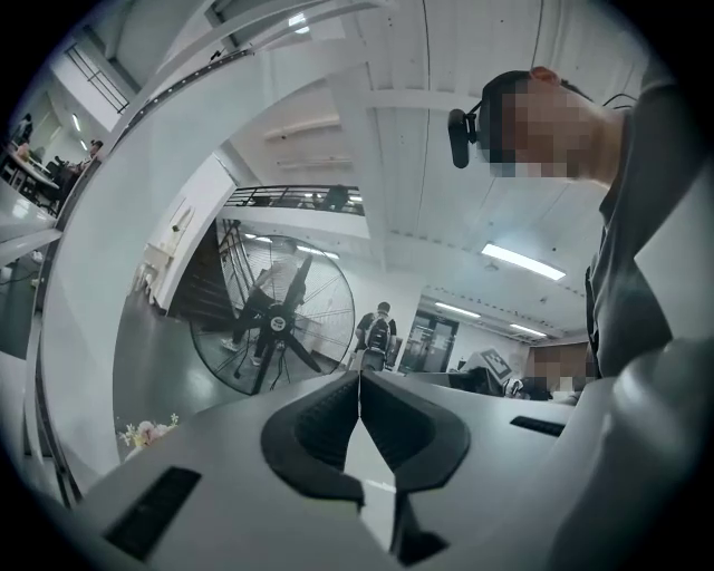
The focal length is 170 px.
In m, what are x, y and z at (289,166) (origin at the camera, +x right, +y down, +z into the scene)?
(-2.532, -4.452, 5.325)

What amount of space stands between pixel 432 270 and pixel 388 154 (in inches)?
98.36

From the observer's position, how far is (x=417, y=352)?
15.424 feet

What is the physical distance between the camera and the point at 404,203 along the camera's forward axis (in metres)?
2.078

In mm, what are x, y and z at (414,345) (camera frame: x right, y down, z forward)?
(1742, 1836, 4779)

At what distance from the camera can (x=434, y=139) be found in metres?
1.168

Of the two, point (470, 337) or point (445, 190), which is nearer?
point (445, 190)

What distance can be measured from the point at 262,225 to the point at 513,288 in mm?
5732

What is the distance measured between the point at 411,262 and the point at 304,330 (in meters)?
3.055

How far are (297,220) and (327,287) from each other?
2940 mm

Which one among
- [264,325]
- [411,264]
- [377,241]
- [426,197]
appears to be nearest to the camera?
[264,325]

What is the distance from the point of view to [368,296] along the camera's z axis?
142.29 inches

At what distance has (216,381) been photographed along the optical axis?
6.962 ft

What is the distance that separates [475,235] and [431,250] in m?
0.829

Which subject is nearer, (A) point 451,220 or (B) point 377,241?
(A) point 451,220

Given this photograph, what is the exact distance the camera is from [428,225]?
2.274m

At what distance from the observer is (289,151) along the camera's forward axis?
15.129ft

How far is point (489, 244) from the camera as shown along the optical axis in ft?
5.235

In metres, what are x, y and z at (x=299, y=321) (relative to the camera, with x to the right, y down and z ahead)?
(-0.277, 0.180, 0.779)

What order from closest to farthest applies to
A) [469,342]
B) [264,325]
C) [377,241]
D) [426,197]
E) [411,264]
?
[264,325] < [426,197] < [377,241] < [411,264] < [469,342]

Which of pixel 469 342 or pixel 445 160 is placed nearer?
pixel 445 160

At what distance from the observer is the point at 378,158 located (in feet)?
5.057

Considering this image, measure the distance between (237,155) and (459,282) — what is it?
24.337 feet
